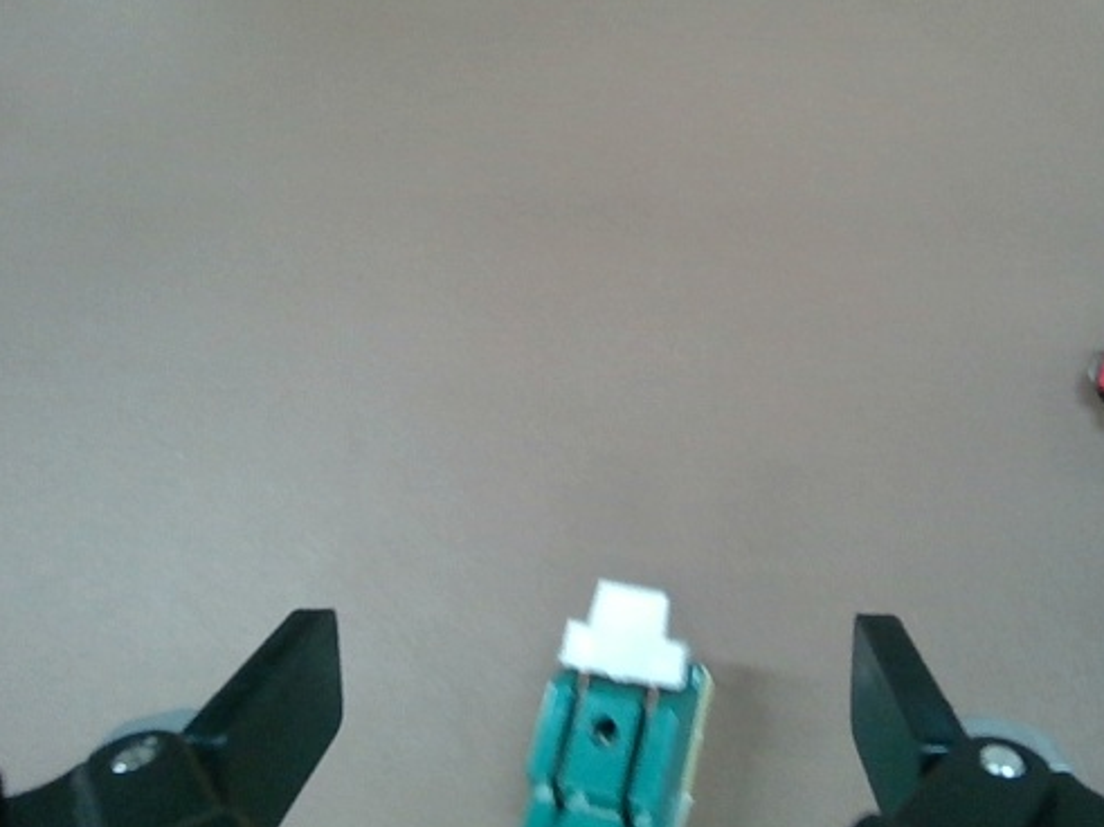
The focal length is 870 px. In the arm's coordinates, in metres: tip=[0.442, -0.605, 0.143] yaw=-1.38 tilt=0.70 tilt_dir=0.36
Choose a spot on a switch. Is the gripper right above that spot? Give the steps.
Switch: at (610, 771)
Where the gripper would land: (674, 754)
Gap right in the image ≈ -0.018 m
Gap up in the image ≈ -0.005 m
Image right, in the arm's axes = (cos(yaw), sin(yaw)) = (cos(-1.38), sin(-1.38)) = (0.190, -0.982)
Image up, in the arm's axes = (-sin(yaw), cos(yaw)) = (0.982, 0.190)
Move = gap right × image right + gap up × image up = -0.018 × (0.190, -0.982) + (-0.005) × (0.982, 0.190) = (-0.008, 0.017) m
Target = tip + move = (0.442, -0.605) + (-0.008, 0.017) = (0.434, -0.588) m
Length of the move = √((-0.008)² + 0.017²) = 0.019 m
Lined up (within 0.02 m)? 0.019 < 0.02, so yes
